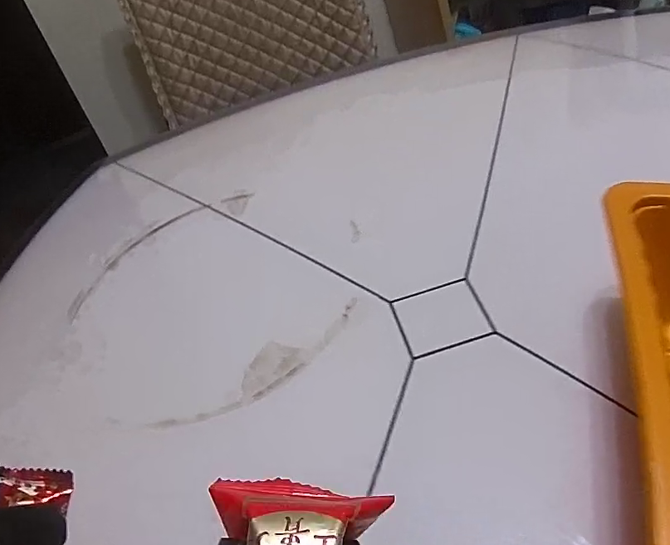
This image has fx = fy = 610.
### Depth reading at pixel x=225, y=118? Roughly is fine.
Somewhere near 61 cm.

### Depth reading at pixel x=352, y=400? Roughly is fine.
Somewhere near 30 cm.

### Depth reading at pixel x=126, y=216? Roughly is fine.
Somewhere near 51 cm.

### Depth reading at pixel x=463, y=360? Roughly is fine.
Somewhere near 30 cm.

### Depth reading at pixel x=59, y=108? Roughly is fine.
Somewhere near 274 cm.

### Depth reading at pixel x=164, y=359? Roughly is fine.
Somewhere near 36 cm.

